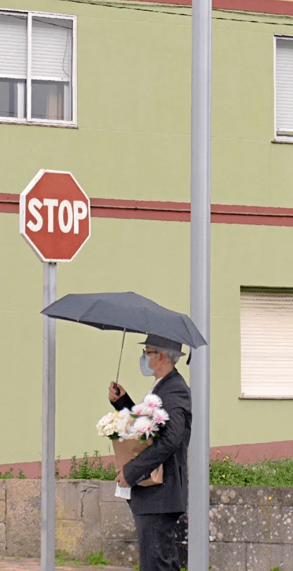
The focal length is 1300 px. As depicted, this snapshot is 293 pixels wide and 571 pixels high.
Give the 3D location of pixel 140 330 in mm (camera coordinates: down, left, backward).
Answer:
(276, 39, -7901)

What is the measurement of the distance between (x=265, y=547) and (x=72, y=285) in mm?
6864

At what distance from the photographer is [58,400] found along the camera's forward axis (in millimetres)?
17298

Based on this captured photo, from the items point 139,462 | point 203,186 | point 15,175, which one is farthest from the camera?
point 15,175

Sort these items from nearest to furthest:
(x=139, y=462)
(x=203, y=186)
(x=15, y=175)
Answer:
(x=139, y=462) → (x=203, y=186) → (x=15, y=175)

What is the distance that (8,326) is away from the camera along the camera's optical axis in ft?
56.3

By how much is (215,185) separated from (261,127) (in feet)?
3.69

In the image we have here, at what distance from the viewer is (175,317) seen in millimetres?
8332

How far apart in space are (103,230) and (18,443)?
10.1ft

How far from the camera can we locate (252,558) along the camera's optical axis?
11.4 metres

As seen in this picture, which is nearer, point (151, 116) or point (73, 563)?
point (73, 563)

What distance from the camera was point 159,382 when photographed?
831 centimetres

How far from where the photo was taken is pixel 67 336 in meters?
17.4

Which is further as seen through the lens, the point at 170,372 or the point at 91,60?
the point at 91,60

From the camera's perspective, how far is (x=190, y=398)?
335 inches

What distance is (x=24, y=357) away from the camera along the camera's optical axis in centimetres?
1720

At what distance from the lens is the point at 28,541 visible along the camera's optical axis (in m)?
12.9

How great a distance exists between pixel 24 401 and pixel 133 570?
5414 mm

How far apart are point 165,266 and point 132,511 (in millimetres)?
9877

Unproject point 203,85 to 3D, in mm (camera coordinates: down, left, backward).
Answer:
(-1664, -473, -10844)

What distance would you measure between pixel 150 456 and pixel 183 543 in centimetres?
391

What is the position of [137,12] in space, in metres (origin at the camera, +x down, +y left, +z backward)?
(-3.74, 0.13, -17.88)
